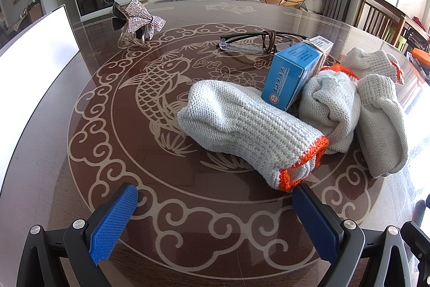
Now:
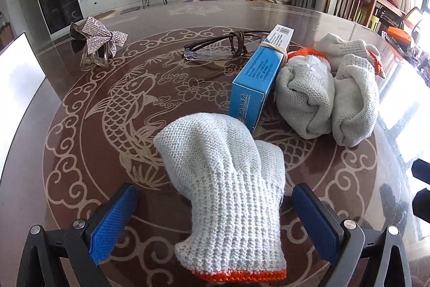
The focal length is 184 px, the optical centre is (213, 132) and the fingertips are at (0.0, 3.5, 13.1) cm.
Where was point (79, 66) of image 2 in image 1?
[117, 43]
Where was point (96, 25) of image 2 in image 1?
[138, 7]
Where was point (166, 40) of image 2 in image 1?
[202, 31]
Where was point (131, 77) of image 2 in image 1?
[166, 58]
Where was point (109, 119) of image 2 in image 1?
[142, 92]
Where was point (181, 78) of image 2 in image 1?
[214, 65]
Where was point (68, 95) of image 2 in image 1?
[102, 67]
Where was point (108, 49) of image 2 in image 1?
[146, 31]
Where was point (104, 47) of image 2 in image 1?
[142, 29]
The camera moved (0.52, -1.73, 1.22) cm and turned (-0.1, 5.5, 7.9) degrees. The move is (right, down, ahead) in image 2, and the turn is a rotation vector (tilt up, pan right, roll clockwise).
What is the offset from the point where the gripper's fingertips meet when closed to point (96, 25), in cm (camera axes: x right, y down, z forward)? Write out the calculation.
In image 1: (138, 7)
Lens distortion: large, but it mostly cancels out here
With the camera's turn undone = (138, 7) rotated by (0.1, -5.5, -7.9) degrees = (99, 14)
Disparity in y = 14 − 25 = -11 px
Pixels from centre = 14 − 132 = -118 px
Depth = (focal length × move down − pixels from centre × move ahead) ÷ disparity = (184 × (-1.73) − (-118) × 1.22) ÷ (-11) = (-318.32 − (-143.96)) ÷ (-11) = -174.36 ÷ (-11) = 15.9 cm
Right of the camera ≈ -14.1 cm
Down from the camera ≈ -12.8 cm
From the fingertips = (right, down, depth) − fingertips = (-14.1, -12.8, 15.9) − (0.0, 3.5, 13.1) = (-14.1, -16.3, 2.8) cm
Between the fingers? no
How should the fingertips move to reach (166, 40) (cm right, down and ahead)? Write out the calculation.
In image 1: (202, 31)
Lens distortion: too large to triangulate
Estimated depth ≈ 23.2 cm
Right of the camera ≈ -6.6 cm
Down from the camera ≈ -13.0 cm
From the fingertips = (right, down, depth) − fingertips = (-6.6, -13.0, 23.2) − (0.0, 3.5, 13.1) = (-6.6, -16.5, 10.1) cm
Between the fingers? no
